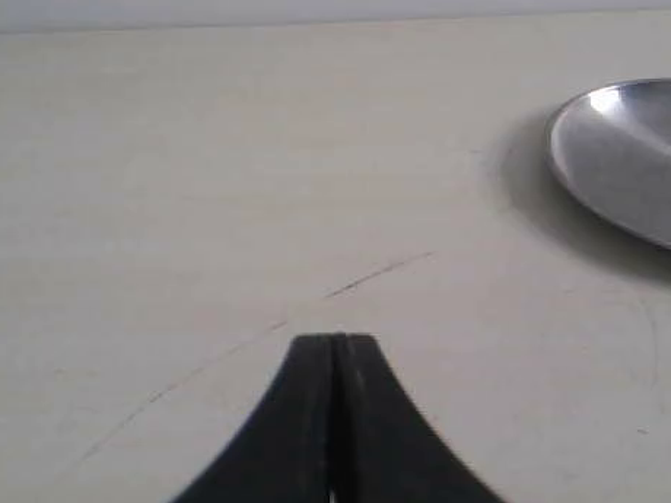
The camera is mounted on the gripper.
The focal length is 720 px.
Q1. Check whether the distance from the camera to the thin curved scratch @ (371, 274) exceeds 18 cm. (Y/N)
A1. Y

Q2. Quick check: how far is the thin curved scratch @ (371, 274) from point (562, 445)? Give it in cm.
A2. It's about 13.0 cm.

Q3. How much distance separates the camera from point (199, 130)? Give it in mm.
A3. The camera is 516 mm from point (199, 130).

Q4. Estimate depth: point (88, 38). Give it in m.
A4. Estimated at 0.655 m.

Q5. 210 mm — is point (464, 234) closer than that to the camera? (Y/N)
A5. N

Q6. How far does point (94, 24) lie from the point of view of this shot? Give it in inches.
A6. Estimated at 26.1 in.

